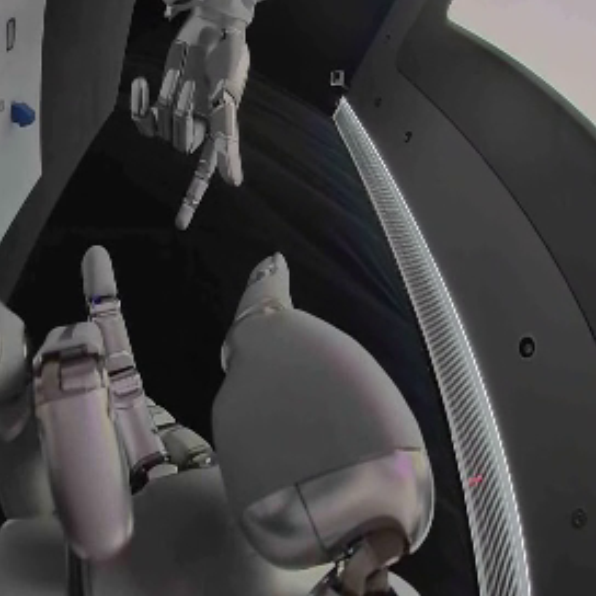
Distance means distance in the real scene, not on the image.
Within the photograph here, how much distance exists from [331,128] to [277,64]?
76.1 cm

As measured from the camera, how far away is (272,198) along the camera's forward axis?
1.379 m

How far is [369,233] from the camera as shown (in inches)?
72.07

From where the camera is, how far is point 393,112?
88.25 inches

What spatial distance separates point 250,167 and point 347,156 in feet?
4.356

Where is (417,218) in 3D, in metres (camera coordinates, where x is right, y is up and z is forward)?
(0.787, 0.405, 1.848)

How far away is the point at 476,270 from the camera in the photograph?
4.689ft

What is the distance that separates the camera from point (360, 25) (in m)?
2.577

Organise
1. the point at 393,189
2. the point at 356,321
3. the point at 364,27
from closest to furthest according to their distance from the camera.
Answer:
the point at 356,321 → the point at 393,189 → the point at 364,27

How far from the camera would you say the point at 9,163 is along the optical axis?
0.197 meters

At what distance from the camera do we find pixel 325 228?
1527 mm

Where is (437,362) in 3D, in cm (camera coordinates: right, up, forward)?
(72.4, -26.0, 145.1)

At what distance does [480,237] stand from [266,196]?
3.739 ft

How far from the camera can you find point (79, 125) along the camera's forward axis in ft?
1.310

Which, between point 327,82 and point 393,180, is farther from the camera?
point 327,82

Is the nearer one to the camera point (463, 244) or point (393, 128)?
point (463, 244)

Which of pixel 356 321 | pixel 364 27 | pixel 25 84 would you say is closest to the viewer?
pixel 25 84

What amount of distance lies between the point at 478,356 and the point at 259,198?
3.967 feet

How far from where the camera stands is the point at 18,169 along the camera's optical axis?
0.222 metres

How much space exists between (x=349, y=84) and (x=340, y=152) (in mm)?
1081

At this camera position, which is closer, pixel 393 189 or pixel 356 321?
pixel 356 321

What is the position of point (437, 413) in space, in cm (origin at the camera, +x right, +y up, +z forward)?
(68.1, -43.0, 132.5)

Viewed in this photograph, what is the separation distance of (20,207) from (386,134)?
8.210 ft
